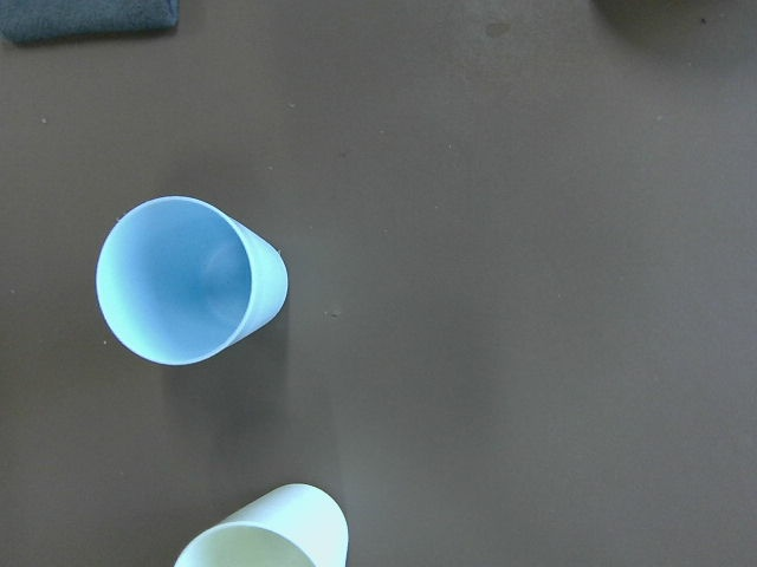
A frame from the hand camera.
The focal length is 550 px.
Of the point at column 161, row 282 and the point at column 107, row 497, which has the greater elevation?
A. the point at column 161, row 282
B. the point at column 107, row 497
A. the point at column 161, row 282

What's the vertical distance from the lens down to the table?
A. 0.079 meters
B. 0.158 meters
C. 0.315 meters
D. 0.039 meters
C. 0.315 meters

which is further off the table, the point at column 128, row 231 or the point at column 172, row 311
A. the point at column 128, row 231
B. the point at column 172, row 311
A. the point at column 128, row 231

